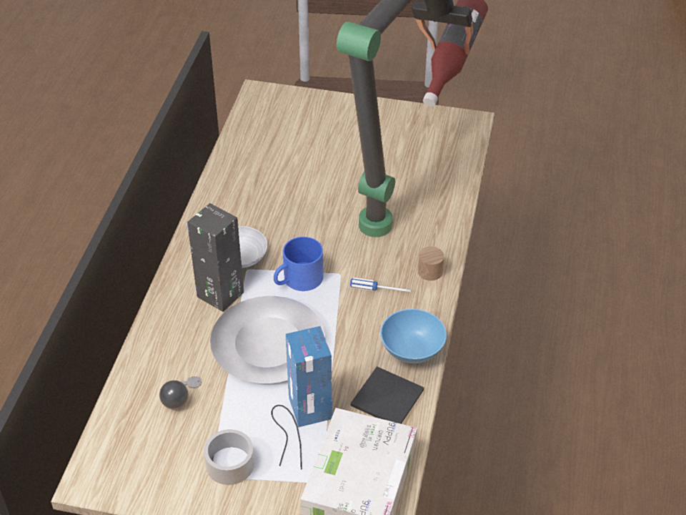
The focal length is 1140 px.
depth at the mug at (301, 264) - 7.9 ft
the ball at (174, 394) camera distance - 7.2 ft
the screwdriver at (370, 285) depth from viewpoint - 8.0 ft
viewer distance to the plate at (259, 337) - 7.7 ft
depth difference (the spot at pixel (589, 241) farther than the spot at pixel (374, 433)) - 5.0 ft
